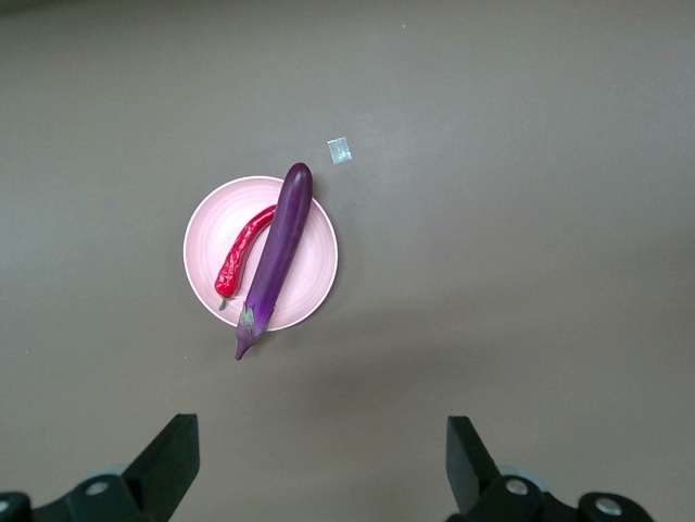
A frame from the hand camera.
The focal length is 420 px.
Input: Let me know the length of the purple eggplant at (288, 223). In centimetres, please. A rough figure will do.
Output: 25
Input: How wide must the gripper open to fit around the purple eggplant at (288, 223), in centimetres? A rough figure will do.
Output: 4
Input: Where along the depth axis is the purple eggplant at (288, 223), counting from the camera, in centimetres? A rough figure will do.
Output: 51
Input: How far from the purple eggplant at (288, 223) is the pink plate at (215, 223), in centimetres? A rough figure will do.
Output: 11
